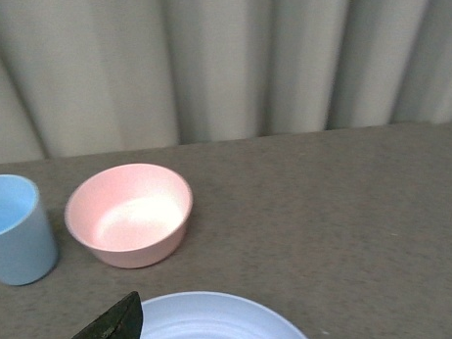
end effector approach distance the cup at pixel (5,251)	0.188 m.
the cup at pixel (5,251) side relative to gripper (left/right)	Left.
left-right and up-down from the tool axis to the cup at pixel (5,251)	Left 0.223 m, down 0.119 m.
